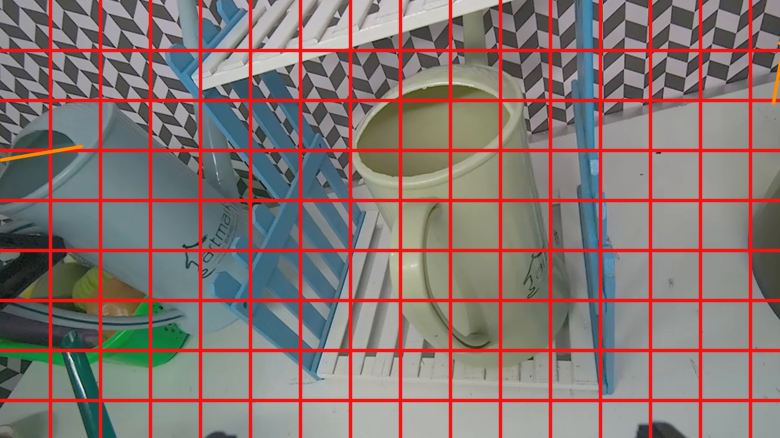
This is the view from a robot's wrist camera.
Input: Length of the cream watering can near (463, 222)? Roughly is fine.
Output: I make the cream watering can near (463, 222) about 23 centimeters.
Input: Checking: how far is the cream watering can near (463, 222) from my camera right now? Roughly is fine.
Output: Roughly 24 centimeters from the viewpoint.
